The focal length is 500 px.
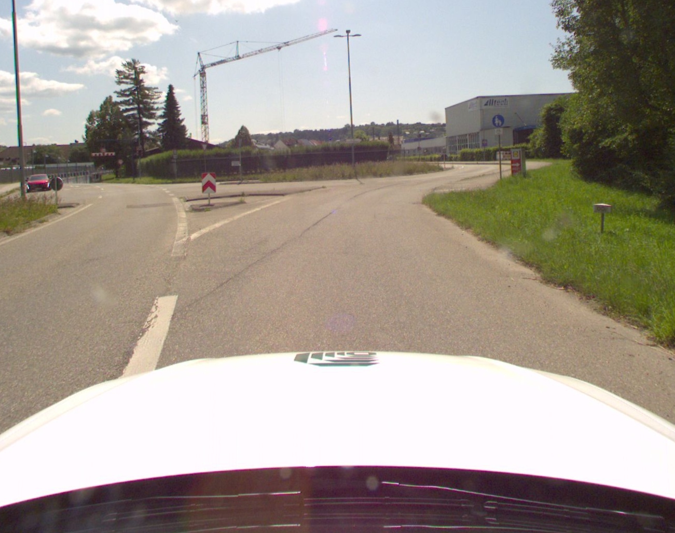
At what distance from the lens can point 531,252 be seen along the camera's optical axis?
732 centimetres

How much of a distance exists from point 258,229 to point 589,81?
9.42 metres

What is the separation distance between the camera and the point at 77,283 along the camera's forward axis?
6892 mm

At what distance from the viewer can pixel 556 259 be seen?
264 inches

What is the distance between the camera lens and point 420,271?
23.1ft

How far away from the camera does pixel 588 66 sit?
1289cm

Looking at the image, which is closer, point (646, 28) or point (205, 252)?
point (205, 252)

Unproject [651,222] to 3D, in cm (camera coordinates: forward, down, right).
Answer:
(1037, -92, 637)

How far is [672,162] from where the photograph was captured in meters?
13.7

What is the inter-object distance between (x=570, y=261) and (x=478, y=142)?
70.6 m

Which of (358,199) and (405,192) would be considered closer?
(358,199)

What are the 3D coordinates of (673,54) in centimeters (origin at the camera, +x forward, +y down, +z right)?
(1184, -516, 833)

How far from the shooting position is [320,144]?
148 ft

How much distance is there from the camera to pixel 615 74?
1230 cm

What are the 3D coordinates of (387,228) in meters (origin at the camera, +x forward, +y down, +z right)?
(11.66, -0.89, 1.14)

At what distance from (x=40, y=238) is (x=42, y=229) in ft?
7.19

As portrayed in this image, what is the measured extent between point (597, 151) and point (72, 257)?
24517 millimetres

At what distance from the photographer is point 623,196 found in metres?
18.6

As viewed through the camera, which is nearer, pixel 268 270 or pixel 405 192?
pixel 268 270

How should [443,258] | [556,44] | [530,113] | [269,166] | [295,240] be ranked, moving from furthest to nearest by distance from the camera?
[530,113]
[269,166]
[556,44]
[295,240]
[443,258]

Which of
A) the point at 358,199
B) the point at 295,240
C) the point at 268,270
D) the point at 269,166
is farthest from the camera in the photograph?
the point at 269,166

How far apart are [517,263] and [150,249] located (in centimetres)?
641

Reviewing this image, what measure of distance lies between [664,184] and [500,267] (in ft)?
30.1
